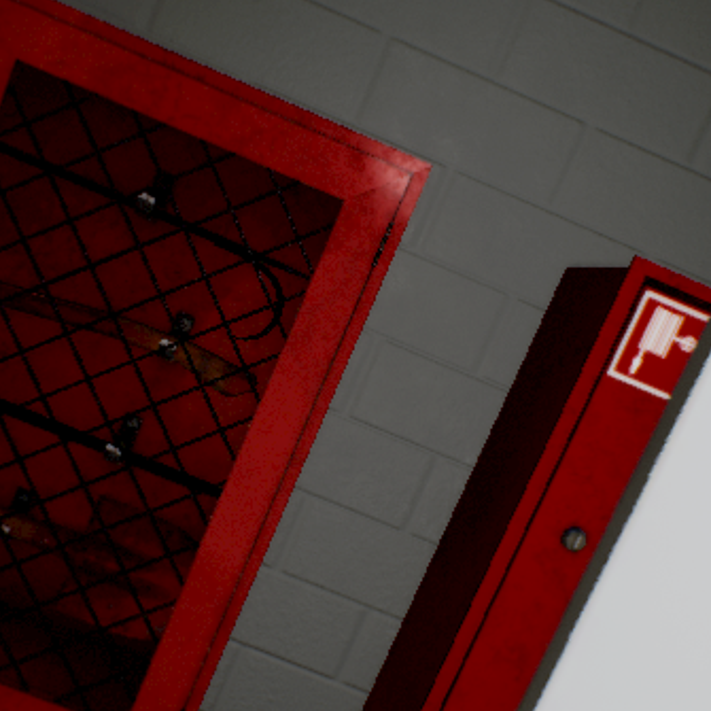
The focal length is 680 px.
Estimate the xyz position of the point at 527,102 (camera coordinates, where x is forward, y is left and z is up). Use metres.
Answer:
(1.23, -0.30, 0.46)

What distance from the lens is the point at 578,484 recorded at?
3.39ft

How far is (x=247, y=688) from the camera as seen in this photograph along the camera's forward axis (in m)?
1.35

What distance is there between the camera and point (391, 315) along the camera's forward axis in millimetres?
1271

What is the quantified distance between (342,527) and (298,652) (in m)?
0.27

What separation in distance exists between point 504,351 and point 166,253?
65cm

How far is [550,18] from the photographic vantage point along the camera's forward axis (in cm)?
122

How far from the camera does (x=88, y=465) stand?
126 centimetres

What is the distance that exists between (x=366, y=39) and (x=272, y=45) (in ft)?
0.55

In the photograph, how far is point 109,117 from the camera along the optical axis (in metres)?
1.18

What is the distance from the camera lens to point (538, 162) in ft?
4.10

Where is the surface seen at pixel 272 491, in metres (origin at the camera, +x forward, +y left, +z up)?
(0.99, 0.12, -0.20)

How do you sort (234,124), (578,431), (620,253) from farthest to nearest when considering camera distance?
1. (620,253)
2. (578,431)
3. (234,124)

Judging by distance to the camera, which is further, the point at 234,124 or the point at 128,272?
the point at 128,272

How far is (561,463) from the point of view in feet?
3.37

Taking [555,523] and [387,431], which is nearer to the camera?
[555,523]

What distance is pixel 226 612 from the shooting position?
1008 millimetres

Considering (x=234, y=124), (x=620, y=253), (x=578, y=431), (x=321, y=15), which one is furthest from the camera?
(x=620, y=253)

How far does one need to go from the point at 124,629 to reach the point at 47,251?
715 millimetres

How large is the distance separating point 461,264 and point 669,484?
66 cm

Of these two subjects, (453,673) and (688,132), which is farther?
(688,132)

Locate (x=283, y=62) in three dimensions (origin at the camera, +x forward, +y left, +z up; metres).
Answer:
(1.20, 0.13, 0.52)

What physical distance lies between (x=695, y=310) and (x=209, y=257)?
0.80 metres
